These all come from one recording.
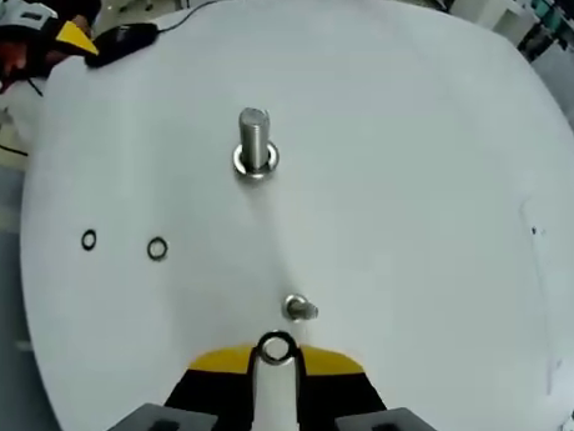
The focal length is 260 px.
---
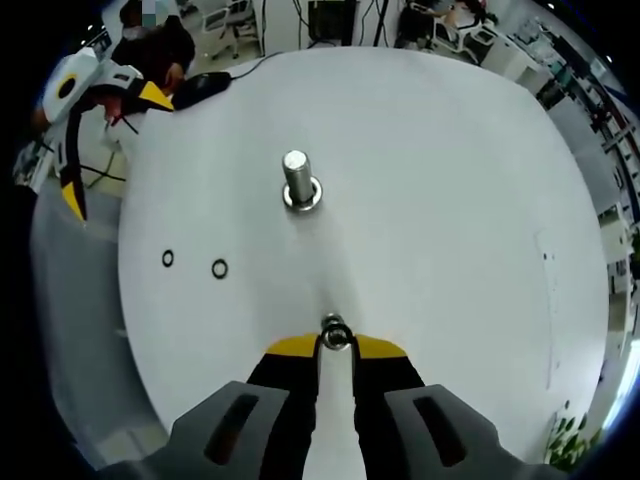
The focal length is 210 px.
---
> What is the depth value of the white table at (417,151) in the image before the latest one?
245mm.
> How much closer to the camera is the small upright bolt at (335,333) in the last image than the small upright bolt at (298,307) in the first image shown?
58mm.
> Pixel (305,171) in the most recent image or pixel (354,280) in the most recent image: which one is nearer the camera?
Pixel (305,171) in the most recent image.
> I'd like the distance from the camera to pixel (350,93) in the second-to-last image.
261mm.
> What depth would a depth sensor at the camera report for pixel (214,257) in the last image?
185mm.
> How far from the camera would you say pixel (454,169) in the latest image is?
217mm.
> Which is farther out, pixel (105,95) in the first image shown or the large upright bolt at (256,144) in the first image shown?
Pixel (105,95) in the first image shown.
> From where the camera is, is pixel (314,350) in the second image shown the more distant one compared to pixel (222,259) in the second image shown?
No.
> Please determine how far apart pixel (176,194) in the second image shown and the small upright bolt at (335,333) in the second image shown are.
230mm.
